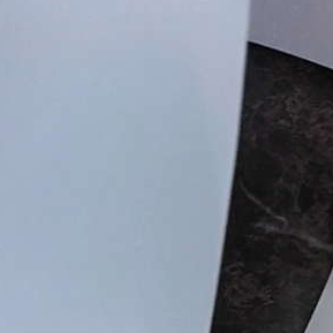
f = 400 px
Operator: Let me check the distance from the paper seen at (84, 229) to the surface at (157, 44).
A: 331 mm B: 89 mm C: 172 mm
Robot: B
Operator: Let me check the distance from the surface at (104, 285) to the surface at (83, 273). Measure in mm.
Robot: 12 mm
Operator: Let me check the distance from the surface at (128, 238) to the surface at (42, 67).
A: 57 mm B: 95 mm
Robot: B
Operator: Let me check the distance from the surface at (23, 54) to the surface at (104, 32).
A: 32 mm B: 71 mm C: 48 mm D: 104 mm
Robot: C
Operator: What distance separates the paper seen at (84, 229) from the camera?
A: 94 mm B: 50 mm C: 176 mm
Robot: C
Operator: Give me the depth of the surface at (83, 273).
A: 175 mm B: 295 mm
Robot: A
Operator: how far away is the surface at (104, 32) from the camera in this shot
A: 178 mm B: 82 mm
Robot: A
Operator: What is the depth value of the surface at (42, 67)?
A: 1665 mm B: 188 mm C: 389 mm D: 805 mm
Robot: B
